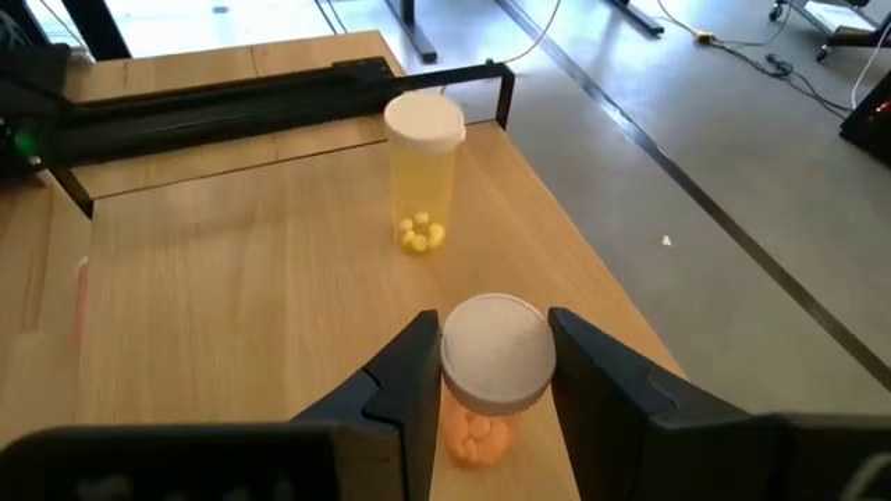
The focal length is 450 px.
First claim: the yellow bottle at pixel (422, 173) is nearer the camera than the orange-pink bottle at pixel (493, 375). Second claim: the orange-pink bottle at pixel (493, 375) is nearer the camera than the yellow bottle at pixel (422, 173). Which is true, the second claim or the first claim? the second claim
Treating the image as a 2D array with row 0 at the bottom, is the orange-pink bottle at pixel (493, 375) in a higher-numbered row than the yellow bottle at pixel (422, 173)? no
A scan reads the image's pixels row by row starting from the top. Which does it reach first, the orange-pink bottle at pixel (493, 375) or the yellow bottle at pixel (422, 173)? the yellow bottle
